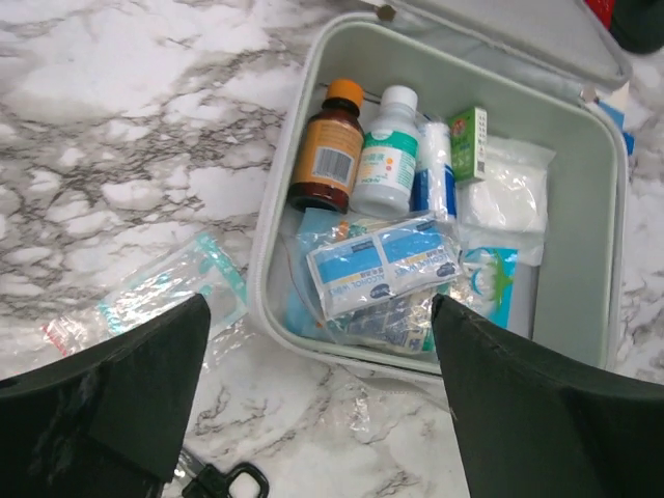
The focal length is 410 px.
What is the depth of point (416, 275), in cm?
28.9
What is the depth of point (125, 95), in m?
0.298
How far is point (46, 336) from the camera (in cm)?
26.2
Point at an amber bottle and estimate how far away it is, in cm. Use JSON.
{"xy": [327, 150], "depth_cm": 27.9}
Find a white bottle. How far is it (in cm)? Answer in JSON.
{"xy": [386, 150], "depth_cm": 29.3}
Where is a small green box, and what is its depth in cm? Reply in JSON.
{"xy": [469, 141], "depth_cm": 32.0}
